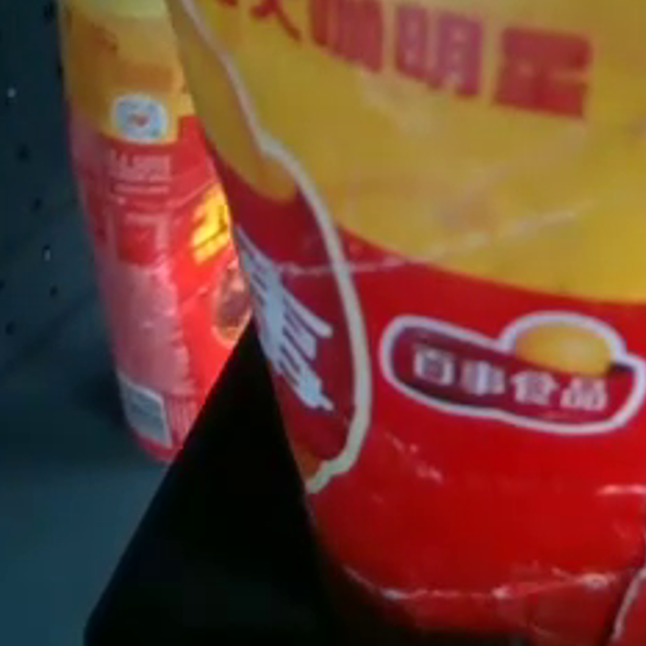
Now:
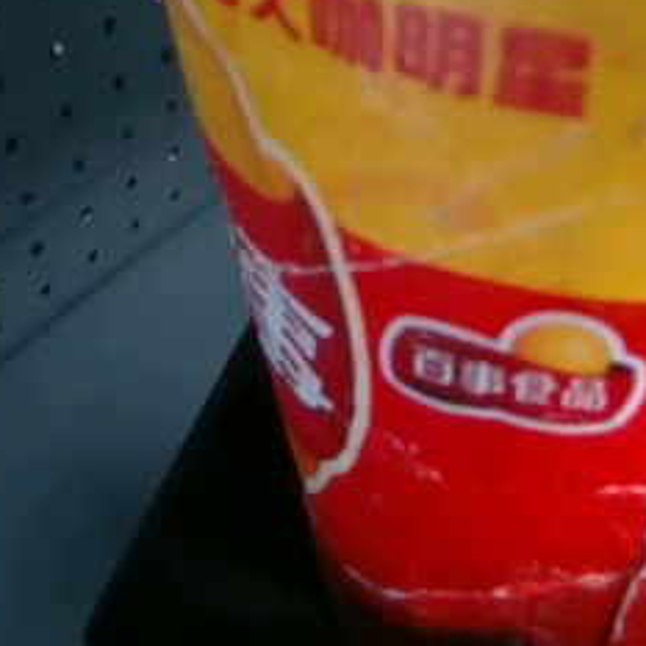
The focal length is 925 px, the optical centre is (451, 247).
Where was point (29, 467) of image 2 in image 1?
[6, 499]
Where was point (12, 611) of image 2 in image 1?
out of view
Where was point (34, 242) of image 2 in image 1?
[6, 278]
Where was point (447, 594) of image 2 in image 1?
on the gripper
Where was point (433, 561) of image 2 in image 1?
on the gripper
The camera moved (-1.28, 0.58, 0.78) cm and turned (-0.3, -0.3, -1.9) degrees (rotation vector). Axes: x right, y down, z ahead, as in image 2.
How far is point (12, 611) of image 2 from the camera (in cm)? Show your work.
Match in image 1: out of view, so can't triangulate
Depth: about 28.7 cm
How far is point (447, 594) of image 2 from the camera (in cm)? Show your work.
Match in image 1: it moves with the camera, so can't triangulate
Depth: about 6.5 cm
